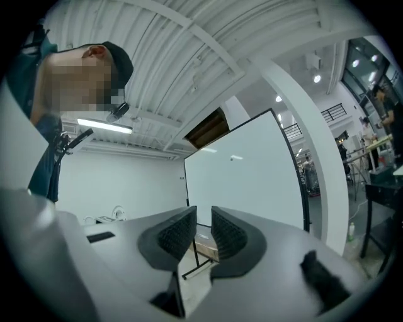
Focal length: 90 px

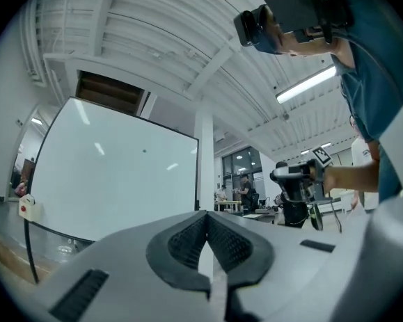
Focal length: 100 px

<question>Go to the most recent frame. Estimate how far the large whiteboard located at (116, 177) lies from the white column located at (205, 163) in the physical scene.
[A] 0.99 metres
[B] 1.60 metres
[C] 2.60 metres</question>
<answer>[A] 0.99 metres</answer>
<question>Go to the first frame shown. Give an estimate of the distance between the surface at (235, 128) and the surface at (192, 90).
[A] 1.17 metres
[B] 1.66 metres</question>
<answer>[A] 1.17 metres</answer>
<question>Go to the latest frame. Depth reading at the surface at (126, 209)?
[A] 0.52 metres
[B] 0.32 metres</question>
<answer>[A] 0.52 metres</answer>
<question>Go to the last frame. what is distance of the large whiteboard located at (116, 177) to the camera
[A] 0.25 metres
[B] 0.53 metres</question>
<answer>[B] 0.53 metres</answer>
